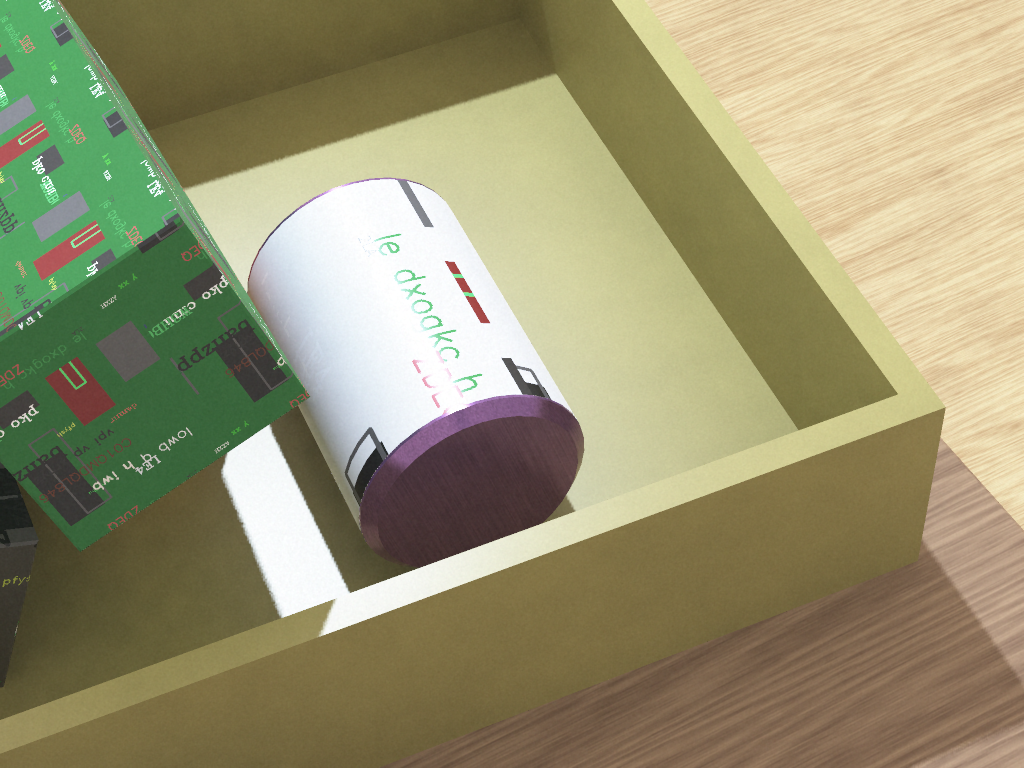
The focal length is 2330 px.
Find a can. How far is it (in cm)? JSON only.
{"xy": [414, 372], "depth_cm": 69.2}
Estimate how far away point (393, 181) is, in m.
0.749
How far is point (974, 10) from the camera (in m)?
2.037
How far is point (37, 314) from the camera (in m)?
0.588
